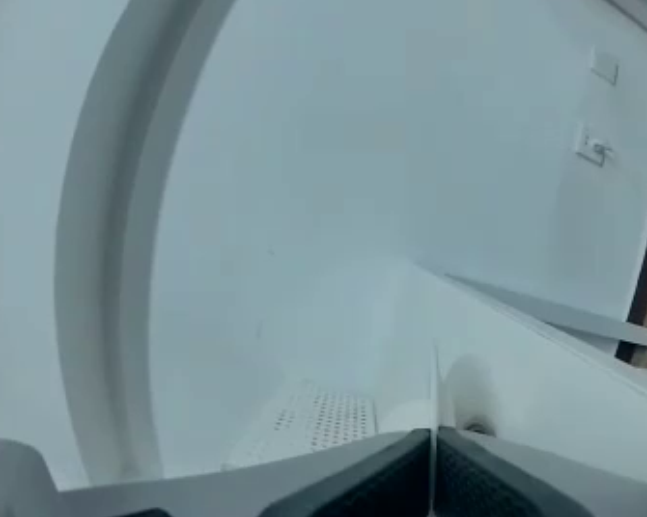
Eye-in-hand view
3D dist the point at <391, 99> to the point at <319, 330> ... 20.9 inches
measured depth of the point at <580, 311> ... 20.7 inches
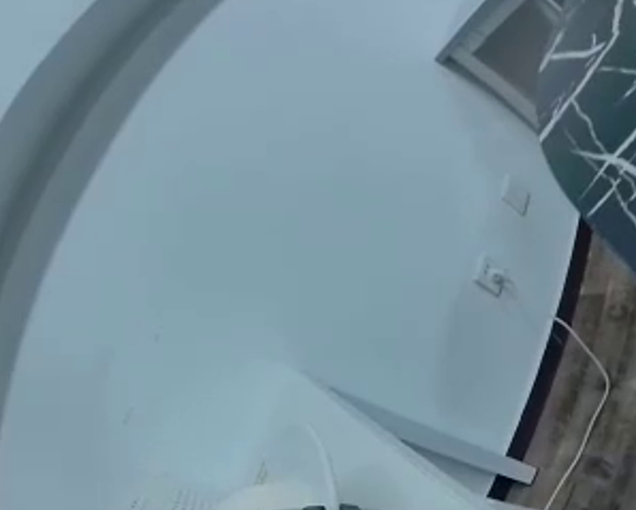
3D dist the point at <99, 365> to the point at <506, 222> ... 42.4 inches
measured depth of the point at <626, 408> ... 21.7 inches
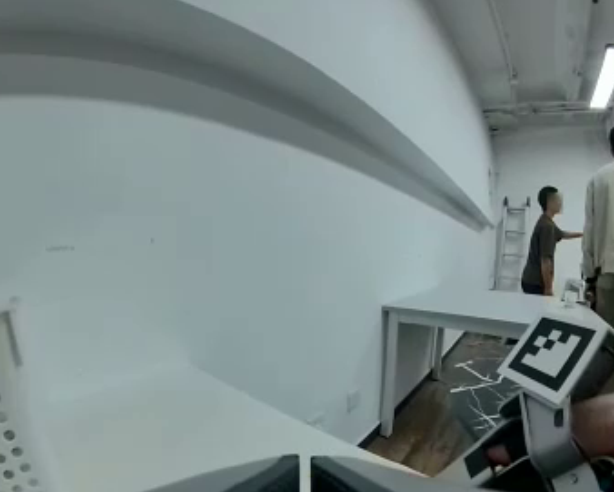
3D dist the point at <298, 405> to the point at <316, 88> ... 39.1 inches
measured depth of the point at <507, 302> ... 49.8 inches
